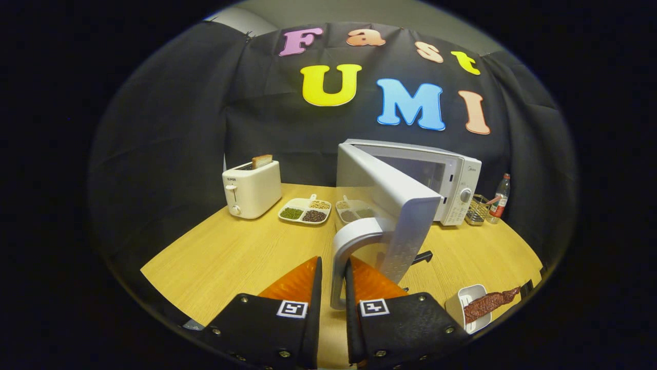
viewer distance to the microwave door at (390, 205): 4 inches
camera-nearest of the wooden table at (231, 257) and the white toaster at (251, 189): The wooden table
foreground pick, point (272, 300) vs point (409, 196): Point (272, 300)
